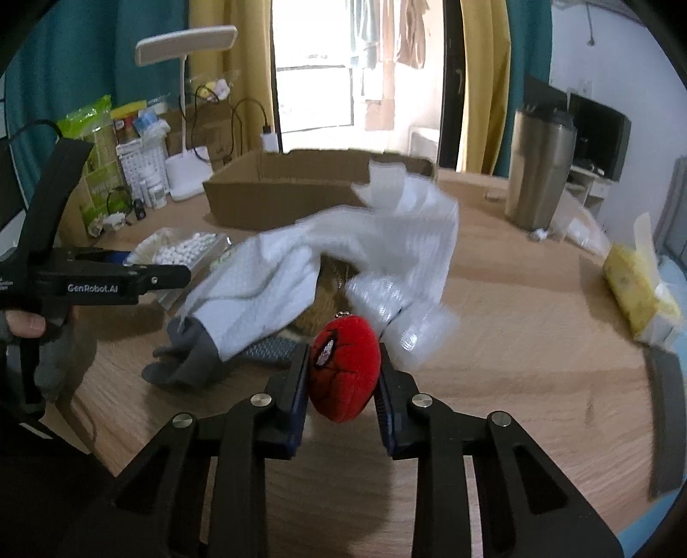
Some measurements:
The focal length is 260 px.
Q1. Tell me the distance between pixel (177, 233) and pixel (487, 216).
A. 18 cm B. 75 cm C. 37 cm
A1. C.

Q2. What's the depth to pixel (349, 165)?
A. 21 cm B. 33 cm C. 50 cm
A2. B.

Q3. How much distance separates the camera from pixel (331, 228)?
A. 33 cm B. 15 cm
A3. B.

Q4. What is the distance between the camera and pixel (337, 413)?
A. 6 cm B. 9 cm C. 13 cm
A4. B.

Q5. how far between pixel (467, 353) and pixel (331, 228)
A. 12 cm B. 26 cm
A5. A.

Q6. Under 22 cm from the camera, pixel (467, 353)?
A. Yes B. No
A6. A.

